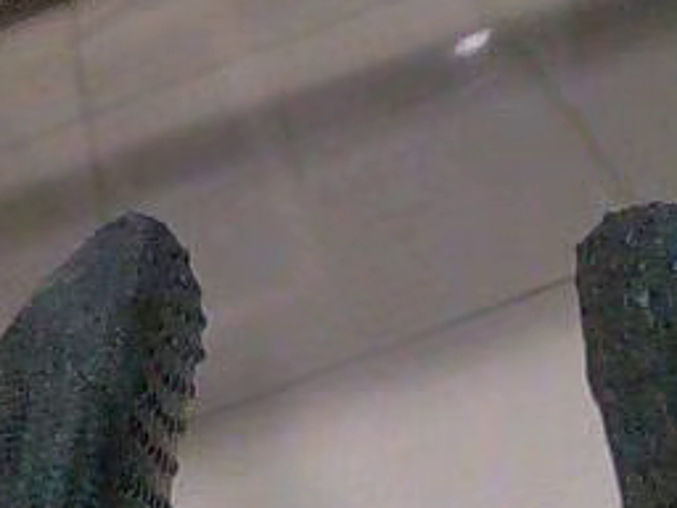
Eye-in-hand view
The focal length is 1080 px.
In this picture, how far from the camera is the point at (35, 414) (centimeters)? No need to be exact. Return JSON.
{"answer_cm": 7}
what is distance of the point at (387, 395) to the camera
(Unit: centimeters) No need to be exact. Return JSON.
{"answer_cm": 96}
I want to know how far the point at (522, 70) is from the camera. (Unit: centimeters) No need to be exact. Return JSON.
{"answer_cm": 117}
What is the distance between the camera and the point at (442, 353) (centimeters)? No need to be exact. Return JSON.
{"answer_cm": 97}
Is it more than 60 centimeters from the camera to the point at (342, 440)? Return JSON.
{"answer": true}
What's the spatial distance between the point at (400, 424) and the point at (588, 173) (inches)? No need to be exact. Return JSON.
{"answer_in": 13}
